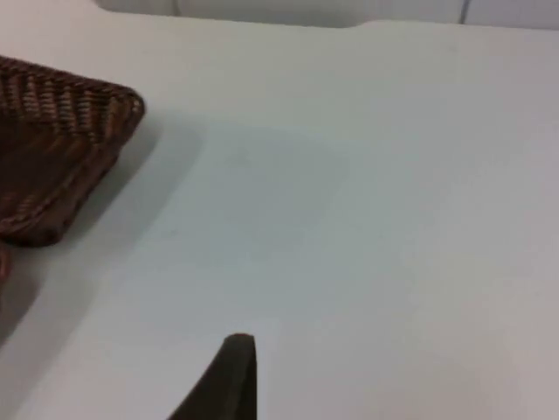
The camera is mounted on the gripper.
Prompt: What is the range offset of the point at (93, 31) behind the point at (341, 207)?
1. 22.0 centimeters
2. 4.7 centimeters
3. 47.7 centimeters
4. 10.2 centimeters
Response: 1.

Prompt: Is the point at (281, 144) farther from the camera than the point at (123, 340), or is it the other way around?
1. the point at (123, 340)
2. the point at (281, 144)
Response: 2.

Prompt: If you stretched a string from the point at (329, 306) straight to the point at (93, 31), how long would it be?
1. 99.4 centimeters
2. 14.9 centimeters
3. 52.8 centimeters
4. 28.1 centimeters
Response: 3.

Prompt: Is the point at (329, 306) at less than 20 centimeters from the camera?
1. Yes
2. No
Response: 2.

Prompt: If I'm looking through this camera, how far away is the point at (525, 72)?
1. 13.4 centimeters
2. 63.6 centimeters
3. 22.5 centimeters
4. 37.9 centimeters
Response: 2.

